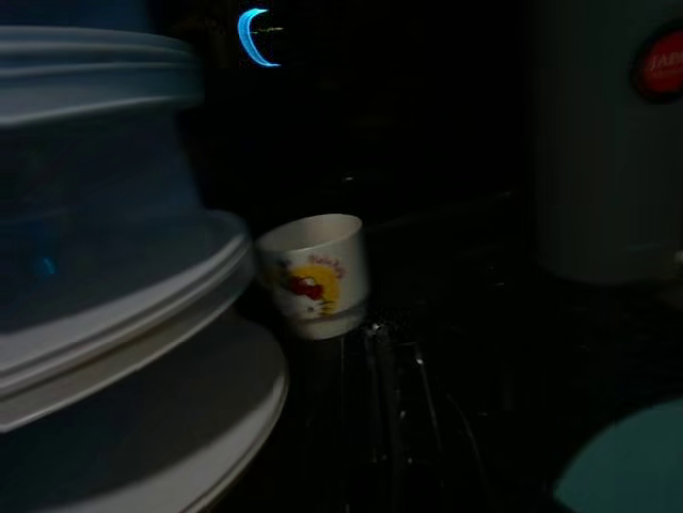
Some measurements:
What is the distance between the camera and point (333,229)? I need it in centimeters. approx. 37.5 centimeters
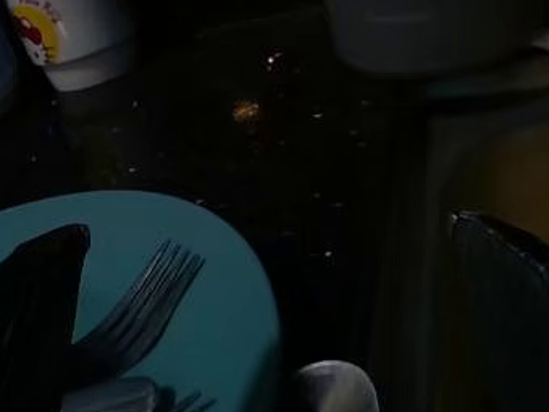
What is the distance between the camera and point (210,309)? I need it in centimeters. approx. 18.4 centimeters
